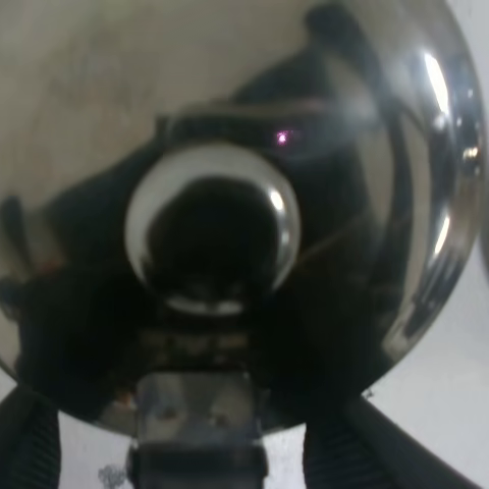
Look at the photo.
**Question:** How far from the tips of my gripper is the stainless steel teapot near <93, 133>? Round it. Spell it out.
**Answer:** seven centimetres

